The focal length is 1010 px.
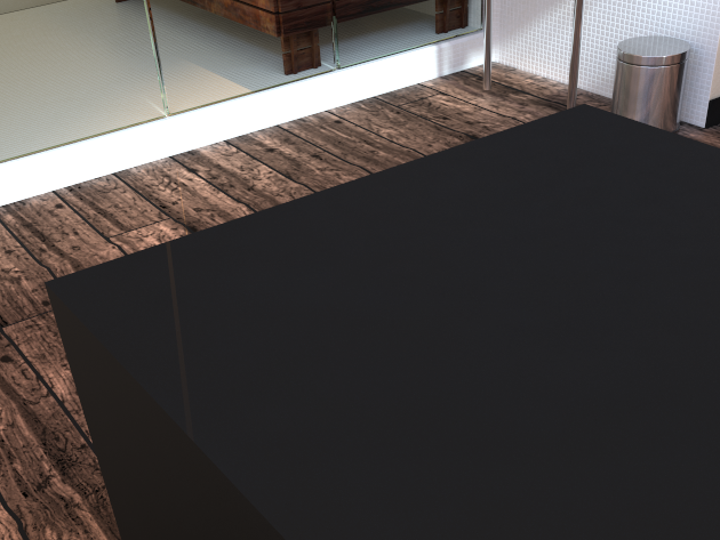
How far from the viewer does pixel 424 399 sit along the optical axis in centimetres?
87

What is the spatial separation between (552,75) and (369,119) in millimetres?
751

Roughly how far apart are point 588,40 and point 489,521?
10.5 feet

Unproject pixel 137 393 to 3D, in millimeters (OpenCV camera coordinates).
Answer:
(-206, 114, 922)

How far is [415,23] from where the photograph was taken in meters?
3.86

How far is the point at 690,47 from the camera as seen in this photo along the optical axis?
3.33m

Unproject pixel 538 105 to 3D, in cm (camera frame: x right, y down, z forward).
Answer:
(63, -58, 367)

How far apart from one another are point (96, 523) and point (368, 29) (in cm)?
237

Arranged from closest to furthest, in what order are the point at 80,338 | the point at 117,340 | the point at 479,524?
the point at 479,524 → the point at 117,340 → the point at 80,338

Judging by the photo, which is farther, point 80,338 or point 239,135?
point 239,135

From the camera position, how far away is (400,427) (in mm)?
832

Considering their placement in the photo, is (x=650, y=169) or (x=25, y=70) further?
(x=25, y=70)

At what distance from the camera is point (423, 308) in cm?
99

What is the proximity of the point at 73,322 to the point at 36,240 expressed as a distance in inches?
79.6

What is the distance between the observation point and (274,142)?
3511 mm

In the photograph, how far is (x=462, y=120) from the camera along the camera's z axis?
3586mm

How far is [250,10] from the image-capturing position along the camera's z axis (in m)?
3.44

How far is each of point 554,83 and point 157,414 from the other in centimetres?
320

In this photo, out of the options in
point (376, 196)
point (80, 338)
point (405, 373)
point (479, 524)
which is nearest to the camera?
point (479, 524)

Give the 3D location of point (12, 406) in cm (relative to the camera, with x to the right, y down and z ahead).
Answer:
(-78, 31, 222)

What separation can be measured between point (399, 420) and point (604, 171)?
543 millimetres

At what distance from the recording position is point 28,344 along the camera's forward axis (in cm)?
244

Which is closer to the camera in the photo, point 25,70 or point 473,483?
point 473,483
